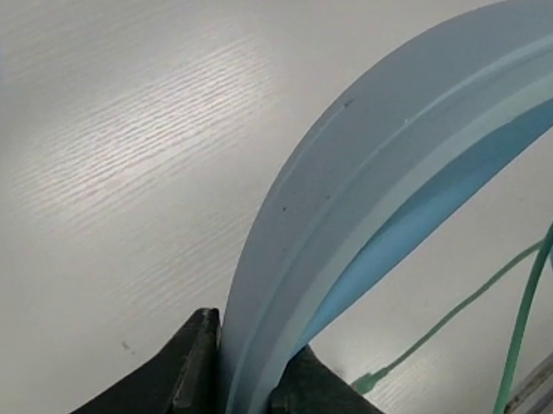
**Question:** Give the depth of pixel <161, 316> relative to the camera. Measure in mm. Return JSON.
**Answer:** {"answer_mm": 363}

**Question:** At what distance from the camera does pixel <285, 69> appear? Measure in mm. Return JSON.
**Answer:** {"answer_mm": 431}

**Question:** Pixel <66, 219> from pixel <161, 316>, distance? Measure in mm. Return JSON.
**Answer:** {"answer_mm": 84}

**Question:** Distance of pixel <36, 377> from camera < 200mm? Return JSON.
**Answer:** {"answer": false}

